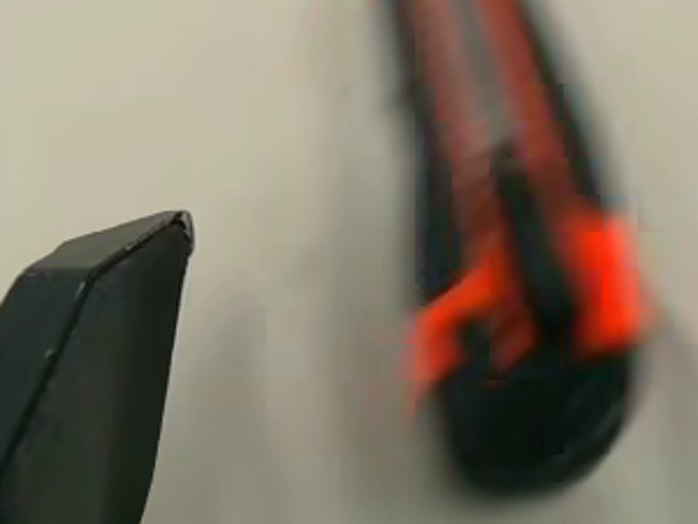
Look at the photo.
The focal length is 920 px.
Q1. Who's farther from the camera here, pixel <288, 75> or pixel <362, 488>?
A1. It's pixel <288, 75>.

Q2. Who's farther from the camera here, pixel <353, 193> or pixel <397, 495>?
A2. It's pixel <353, 193>.

Q3. Who's farther from the camera here, pixel <576, 499> or pixel <15, 471>?
A3. It's pixel <576, 499>.

Q4. What's the depth of pixel <548, 288> in this frame?
A4. The depth is 140 mm.

